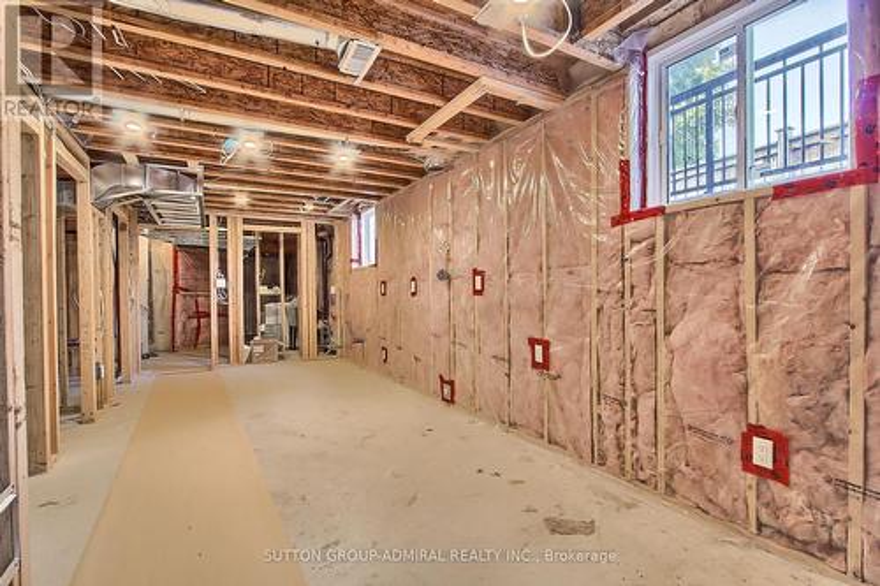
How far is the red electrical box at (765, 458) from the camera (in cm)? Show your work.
Opposite edges: (747, 424), (788, 484)
Real size ≈ 31.5 cm
Apparent size = √((788 - 747)² + (484 - 424)²) = 73 px
Focal length ≈ 440 px
Depth = focal length × real size / apparent size = 440 × 31.5 / 73 = 189.9 cm
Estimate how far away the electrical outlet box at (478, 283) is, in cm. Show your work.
Opposite edges: (478, 268), (478, 296)
Real size ≈ 23.7 cm
Apparent size = 296 - 268 = 28 px
Depth = focal length × real size / apparent size = 440 × 23.7 / 28 = 372.4 cm
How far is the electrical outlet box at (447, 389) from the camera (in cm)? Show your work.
Opposite edges: (446, 377), (448, 404)
Real size ≈ 26.7 cm
Apparent size = √((448 - 446)² + (404 - 377)²) = 27 px
Depth = focal length × real size / apparent size = 440 × 26.7 / 27 = 435.1 cm
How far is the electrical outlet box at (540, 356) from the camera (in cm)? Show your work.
Opposite edges: (538, 337), (538, 371)
Real size ≈ 24.2 cm
Apparent size = 371 - 337 = 34 px
Depth = focal length × real size / apparent size = 440 × 24.2 / 34 = 313.2 cm
